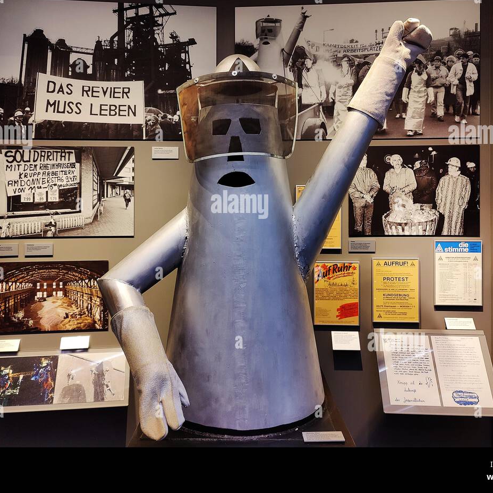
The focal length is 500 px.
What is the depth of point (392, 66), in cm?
153.9
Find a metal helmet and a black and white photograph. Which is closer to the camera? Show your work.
Metal helmet: at (238, 112), depth ≈ 156.3 cm
Black and white photograph: at (355, 51), depth ≈ 203.6 cm
Compare the depths: 156.3 < 203.6
Closer: metal helmet
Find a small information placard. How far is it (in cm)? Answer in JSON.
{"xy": [323, 436], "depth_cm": 144.3}
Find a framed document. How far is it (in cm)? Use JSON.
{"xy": [436, 372], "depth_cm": 188.8}
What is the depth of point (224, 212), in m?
1.514
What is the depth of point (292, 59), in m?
2.049
